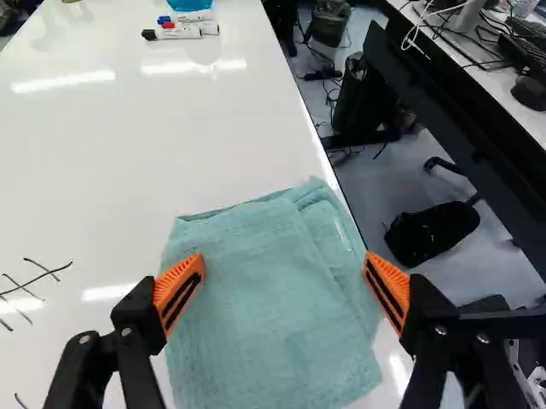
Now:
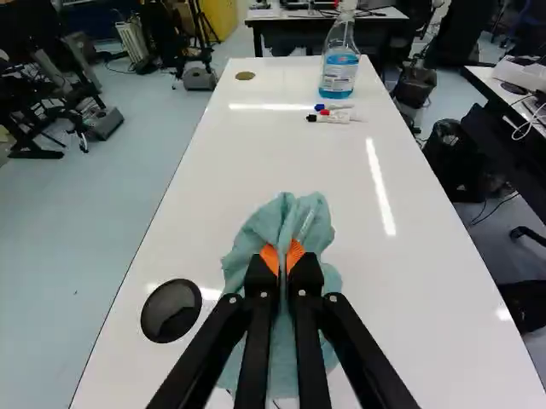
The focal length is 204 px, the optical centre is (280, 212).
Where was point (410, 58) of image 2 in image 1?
out of view
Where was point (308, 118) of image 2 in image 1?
[144, 35]
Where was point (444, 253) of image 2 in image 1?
[291, 181]
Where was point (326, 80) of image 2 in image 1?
out of view
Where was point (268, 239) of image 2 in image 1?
moved
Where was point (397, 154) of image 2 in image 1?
[257, 70]
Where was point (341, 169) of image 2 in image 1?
[177, 93]
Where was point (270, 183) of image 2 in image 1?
[64, 125]
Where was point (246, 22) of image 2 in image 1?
out of view
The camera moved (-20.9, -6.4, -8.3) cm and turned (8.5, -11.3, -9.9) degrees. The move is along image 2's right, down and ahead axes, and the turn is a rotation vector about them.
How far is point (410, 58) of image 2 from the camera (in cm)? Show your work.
In image 1: out of view, so can't triangulate
Depth ≈ 281.4 cm
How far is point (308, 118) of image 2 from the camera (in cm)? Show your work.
In image 1: (144, 35)
Lens distortion: too large to triangulate
Depth ≈ 58.5 cm
